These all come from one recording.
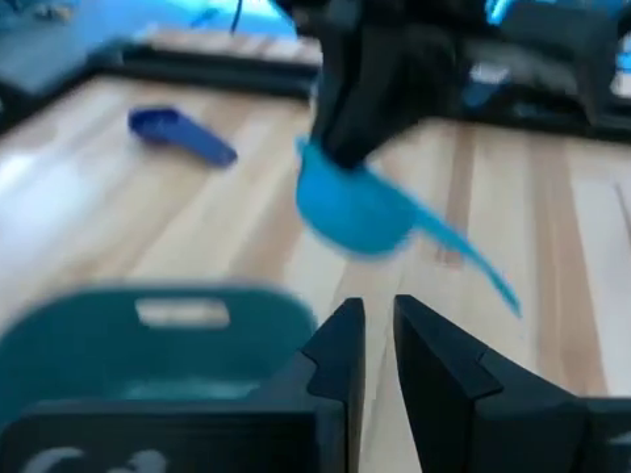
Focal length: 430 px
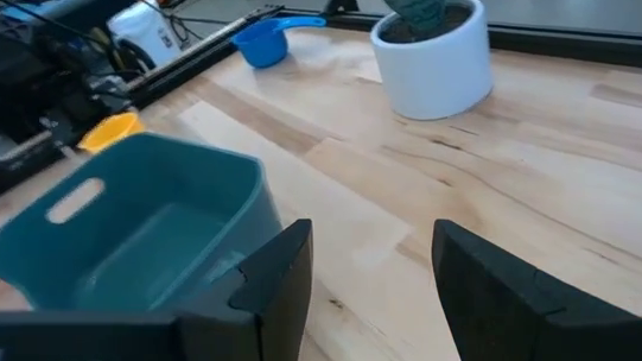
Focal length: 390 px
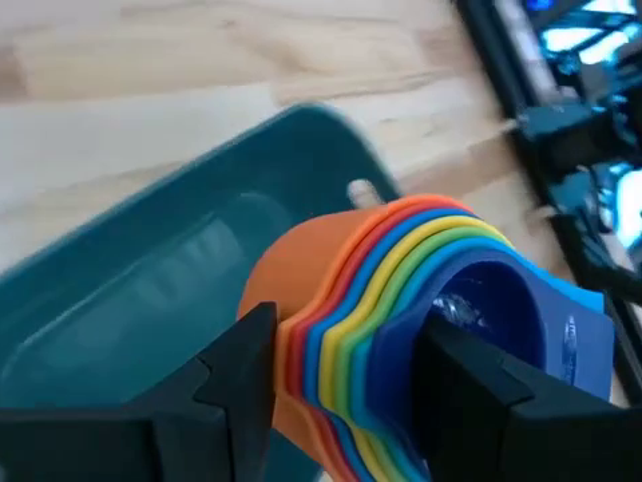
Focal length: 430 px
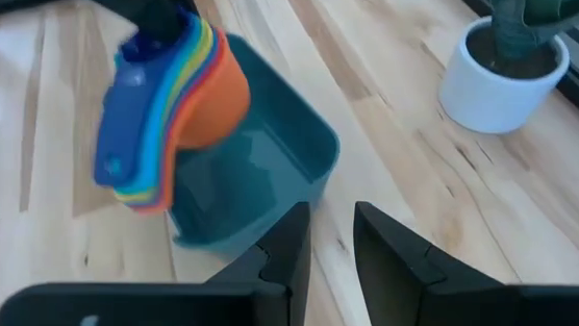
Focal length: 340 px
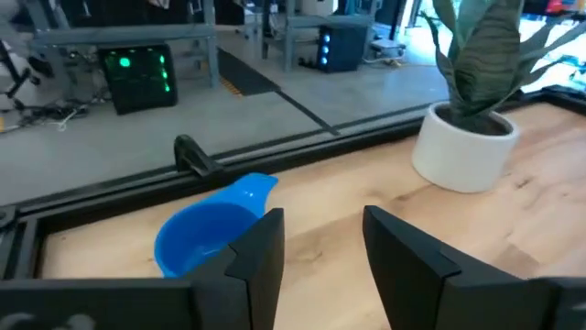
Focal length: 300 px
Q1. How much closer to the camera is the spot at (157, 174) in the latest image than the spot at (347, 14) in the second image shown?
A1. 26.9 centimeters

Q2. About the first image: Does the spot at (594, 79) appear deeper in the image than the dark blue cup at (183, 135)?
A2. no

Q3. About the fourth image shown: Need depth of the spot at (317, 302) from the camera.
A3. 28.1 centimeters

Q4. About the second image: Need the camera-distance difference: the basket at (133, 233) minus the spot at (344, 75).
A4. -11.2 centimeters

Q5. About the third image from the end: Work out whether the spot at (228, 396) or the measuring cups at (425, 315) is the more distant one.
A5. the measuring cups at (425, 315)

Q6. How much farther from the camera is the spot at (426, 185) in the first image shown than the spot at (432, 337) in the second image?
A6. 19.8 centimeters

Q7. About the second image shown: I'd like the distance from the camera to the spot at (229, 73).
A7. 62.2 centimeters

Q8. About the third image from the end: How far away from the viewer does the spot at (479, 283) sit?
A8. 12.1 centimeters

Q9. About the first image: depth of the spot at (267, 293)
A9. 21.4 centimeters

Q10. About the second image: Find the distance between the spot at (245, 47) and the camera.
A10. 56.8 centimeters

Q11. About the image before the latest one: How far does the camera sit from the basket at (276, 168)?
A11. 34.8 centimeters

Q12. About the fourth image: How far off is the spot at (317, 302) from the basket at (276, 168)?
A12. 13.4 centimeters

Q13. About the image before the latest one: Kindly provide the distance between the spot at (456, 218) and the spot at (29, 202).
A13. 42.6 centimeters

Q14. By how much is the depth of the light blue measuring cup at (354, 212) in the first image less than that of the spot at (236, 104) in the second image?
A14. 33.7 centimeters

